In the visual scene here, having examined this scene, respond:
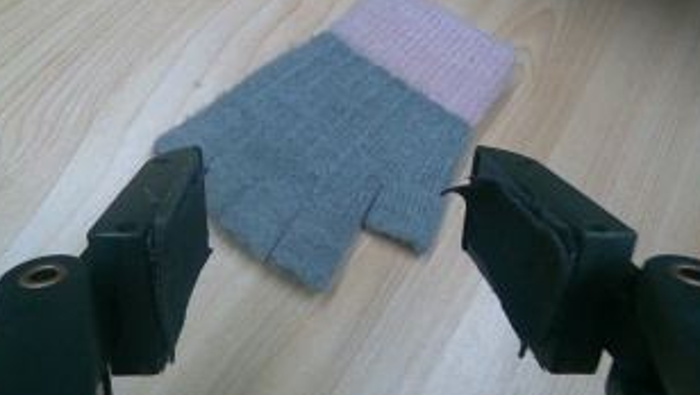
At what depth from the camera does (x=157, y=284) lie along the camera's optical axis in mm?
74

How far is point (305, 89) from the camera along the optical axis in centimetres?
21.7

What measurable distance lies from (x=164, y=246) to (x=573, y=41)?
0.899ft

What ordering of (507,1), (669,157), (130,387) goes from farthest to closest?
(507,1), (669,157), (130,387)

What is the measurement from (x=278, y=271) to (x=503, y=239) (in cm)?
11.1

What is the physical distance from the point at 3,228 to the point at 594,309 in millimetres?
193

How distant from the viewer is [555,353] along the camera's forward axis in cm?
8.5

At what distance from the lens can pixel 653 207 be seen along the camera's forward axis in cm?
24.1

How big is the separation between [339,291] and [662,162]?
17.8 cm

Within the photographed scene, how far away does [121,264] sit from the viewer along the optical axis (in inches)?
2.83

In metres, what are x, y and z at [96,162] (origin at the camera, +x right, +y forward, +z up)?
(-0.104, 0.193, 0.014)

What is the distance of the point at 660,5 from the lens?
313 millimetres

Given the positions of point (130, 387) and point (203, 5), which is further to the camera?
point (203, 5)

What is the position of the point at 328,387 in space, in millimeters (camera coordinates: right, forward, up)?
(-8, 175, -67)

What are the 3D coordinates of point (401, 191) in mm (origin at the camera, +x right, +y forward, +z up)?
(21, 208, 2)

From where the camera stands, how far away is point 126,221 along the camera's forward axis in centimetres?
7.4

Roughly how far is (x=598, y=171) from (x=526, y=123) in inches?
1.57

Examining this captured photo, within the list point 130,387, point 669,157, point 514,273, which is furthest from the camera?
point 669,157

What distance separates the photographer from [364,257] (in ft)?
0.655

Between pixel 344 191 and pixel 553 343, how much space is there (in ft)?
0.412

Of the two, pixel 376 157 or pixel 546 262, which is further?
pixel 376 157

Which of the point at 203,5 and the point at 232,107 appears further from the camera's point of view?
the point at 203,5

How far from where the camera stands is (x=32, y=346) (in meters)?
0.056
